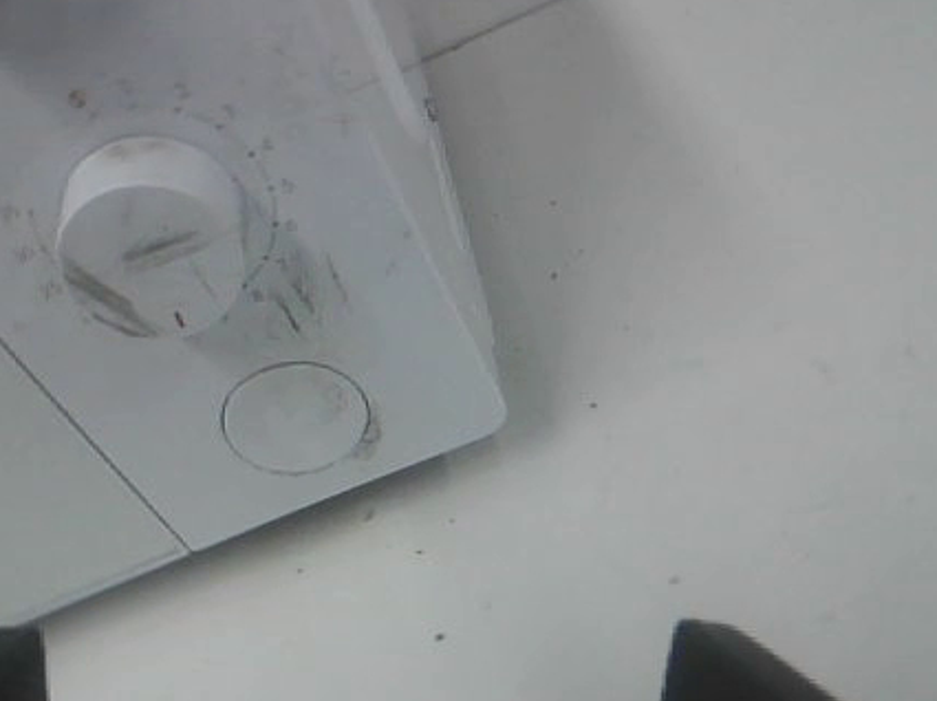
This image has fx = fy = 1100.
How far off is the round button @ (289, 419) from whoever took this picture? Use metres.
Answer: 0.266
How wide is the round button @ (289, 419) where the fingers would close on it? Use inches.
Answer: 1.4
